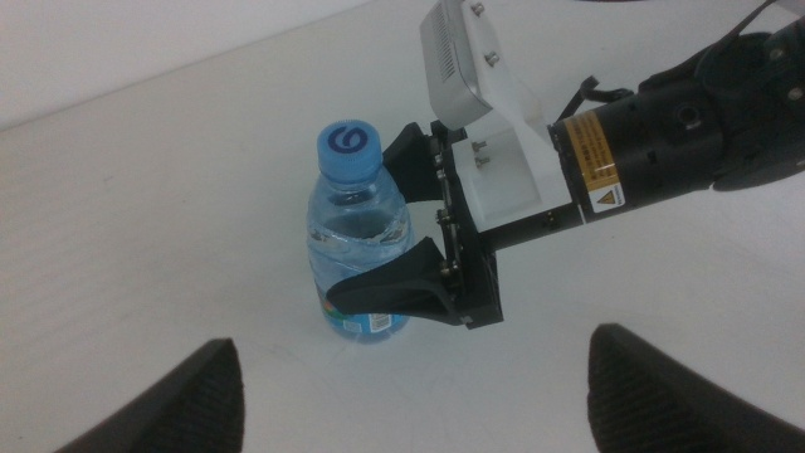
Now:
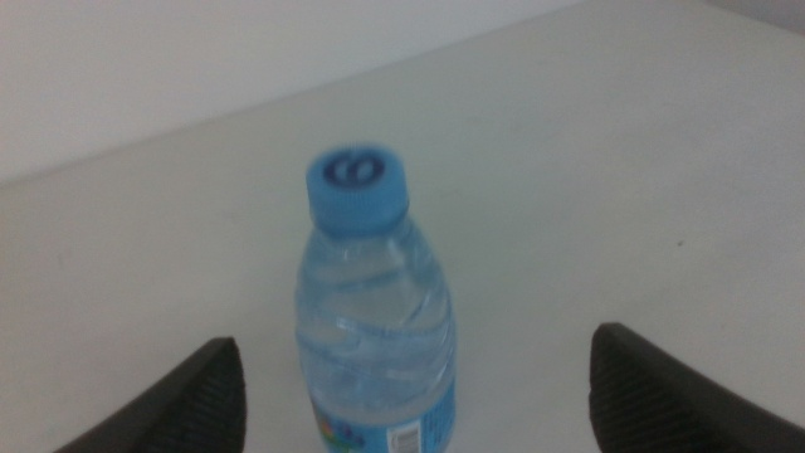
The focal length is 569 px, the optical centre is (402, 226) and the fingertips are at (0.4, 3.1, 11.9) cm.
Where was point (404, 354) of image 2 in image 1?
[379, 255]
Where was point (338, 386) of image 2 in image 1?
[336, 276]
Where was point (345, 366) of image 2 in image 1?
[341, 263]
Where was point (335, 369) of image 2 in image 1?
[334, 264]
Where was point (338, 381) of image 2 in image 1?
[336, 272]
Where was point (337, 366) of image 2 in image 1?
[336, 263]
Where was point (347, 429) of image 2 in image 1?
[341, 305]
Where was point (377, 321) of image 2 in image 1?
[362, 236]
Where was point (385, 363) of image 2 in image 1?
[367, 261]
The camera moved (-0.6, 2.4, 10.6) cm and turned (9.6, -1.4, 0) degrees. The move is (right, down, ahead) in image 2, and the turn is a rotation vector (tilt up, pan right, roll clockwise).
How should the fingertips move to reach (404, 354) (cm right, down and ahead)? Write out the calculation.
In image 1: (379, 255)
Lens distortion: small
Without the rotation = (379, 255) rotated by (-9.6, 1.4, 0) degrees = (393, 352)
Parallax in x = 393 − 404 = -11 px
Pixels from centre = 393 − 402 = -9 px
Depth = (focal length × move right − pixels from centre × move ahead) / parallax = (569 × (-0.6) − (-9) × 10.6) / (-11) = (-341.4 − (-95.4)) / (-11) = -246 / (-11) = 22.4 cm
Right of the camera = (x − centre x) × depth / focal length = (404 − 402) × 22.4 / 569 = 0.1 cm
Down from the camera = (y − centre y) × depth / focal length = (354 − 226) × 22.4 / 569 = 5.0 cm
From the fingertips = (right, down, depth) − fingertips = (0.1, 5.0, 22.4) − (0.4, 3.1, 11.9) = (-0.3, 1.9, 10.5) cm
Between the fingers? no
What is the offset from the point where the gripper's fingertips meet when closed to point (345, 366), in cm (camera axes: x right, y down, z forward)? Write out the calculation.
In image 1: (341, 263)
Lens distortion: small
Without the rotation = (341, 263) rotated by (-9.6, 1.4, 0) degrees = (354, 361)
Parallax in x = 354 − 345 = 9 px, too small to triangulate
Estimated depth ≈ 22.4 cm
Right of the camera = (x − centre x) × depth / focal length = (345 − 402) × 22.4 / 569 = -2.2 cm
Down from the camera = (y − centre y) × depth / focal length = (366 − 226) × 22.4 / 569 = 5.5 cm
From the fingertips = (right, down, depth) − fingertips = (-2.2, 5.5, 22.4) − (0.4, 3.1, 11.9) = (-2.6, 2.4, 10.5) cm
Between the fingers? no
